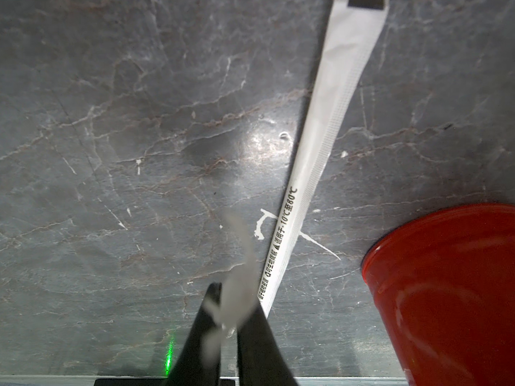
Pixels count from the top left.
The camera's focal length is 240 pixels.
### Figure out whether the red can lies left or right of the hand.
right

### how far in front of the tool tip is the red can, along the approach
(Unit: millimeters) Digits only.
9

